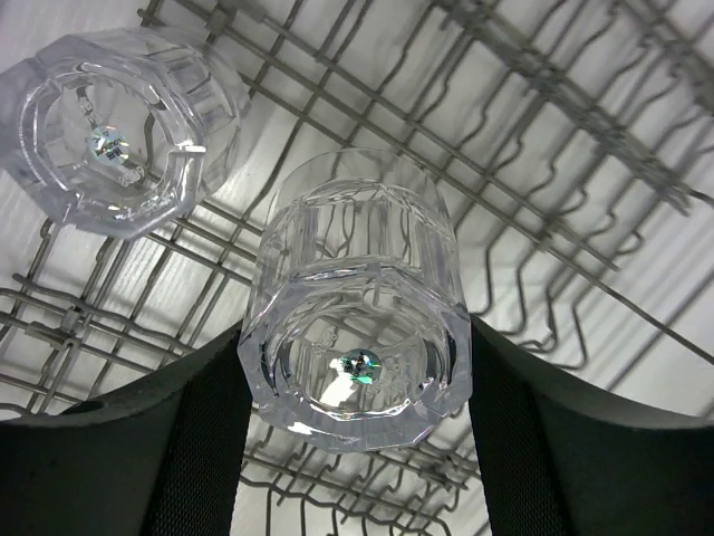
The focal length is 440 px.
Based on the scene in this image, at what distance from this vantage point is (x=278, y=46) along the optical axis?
0.732ft

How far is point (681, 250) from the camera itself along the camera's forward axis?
1.039ft

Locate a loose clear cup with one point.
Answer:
(112, 145)

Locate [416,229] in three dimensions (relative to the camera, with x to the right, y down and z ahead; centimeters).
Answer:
(1.6, -1.2, 13.1)

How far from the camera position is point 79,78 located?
0.137m

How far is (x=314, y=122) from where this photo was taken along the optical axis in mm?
240

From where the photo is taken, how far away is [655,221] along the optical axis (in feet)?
0.993

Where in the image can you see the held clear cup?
(357, 247)

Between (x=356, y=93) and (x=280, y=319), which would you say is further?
(x=356, y=93)

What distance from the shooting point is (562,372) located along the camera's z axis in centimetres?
9.4

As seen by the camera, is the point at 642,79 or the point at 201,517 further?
the point at 642,79

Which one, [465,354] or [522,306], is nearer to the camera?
[465,354]

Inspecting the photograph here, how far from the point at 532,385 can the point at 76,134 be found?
0.516ft

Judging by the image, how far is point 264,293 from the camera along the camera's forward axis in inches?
4.63

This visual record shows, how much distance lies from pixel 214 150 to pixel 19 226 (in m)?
0.153

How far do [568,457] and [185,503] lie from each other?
0.223ft

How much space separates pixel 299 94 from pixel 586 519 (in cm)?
22.4

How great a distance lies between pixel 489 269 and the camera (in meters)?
0.296

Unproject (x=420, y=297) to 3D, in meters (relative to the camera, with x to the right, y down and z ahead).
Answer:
(0.015, 0.007, 0.113)
